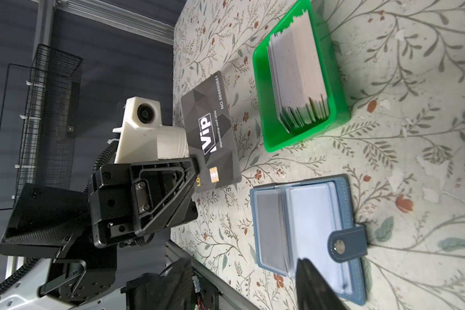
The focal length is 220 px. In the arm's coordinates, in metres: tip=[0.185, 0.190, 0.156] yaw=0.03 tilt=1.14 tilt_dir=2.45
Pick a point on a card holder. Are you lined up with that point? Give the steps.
Card holder: pixel (304, 225)
Going straight down, the gripper lands at: (397, 232)
Error right in the picture ≈ -0.086 m
Error up in the picture ≈ -0.005 m (measured parallel to the ground, though from here the point appears above the landing spot)
Picture right, in the arm's axes = (cos(yaw), sin(yaw)) = (cos(0.03), sin(0.03)) = (1.000, 0.030)
Picture up, in the arm's axes = (-sin(yaw), cos(yaw)) = (-0.030, 1.000)
Move = error right × picture right + error up × picture up = -0.086 × (1.000, 0.030) + (-0.005) × (-0.030, 1.000) = (-0.086, -0.008) m
New position = tip + move = (0.185, 0.190) + (-0.086, -0.008) = (0.099, 0.182) m
Length of the move = √((-0.086)² + (-0.008)²) = 0.086 m
Lined up (within 0.02 m)? 0.086 ≥ 0.02, so no
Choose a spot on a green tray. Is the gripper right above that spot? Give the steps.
Green tray: pixel (272, 144)
Going straight down, the gripper lands at: (397, 232)
Error right in the picture ≈ -0.104 m
Error up in the picture ≈ 0.079 m
Picture right, in the arm's axes = (cos(yaw), sin(yaw)) = (cos(0.03), sin(0.03)) = (1.000, 0.030)
Picture up, in the arm's axes = (-sin(yaw), cos(yaw)) = (-0.030, 1.000)
Move = error right × picture right + error up × picture up = -0.104 × (1.000, 0.030) + 0.079 × (-0.030, 1.000) = (-0.106, 0.076) m
New position = tip + move = (0.185, 0.190) + (-0.106, 0.076) = (0.079, 0.266) m
Length of the move = √((-0.106)² + 0.076²) = 0.130 m
Lined up (within 0.02 m)? 0.130 ≥ 0.02, so no
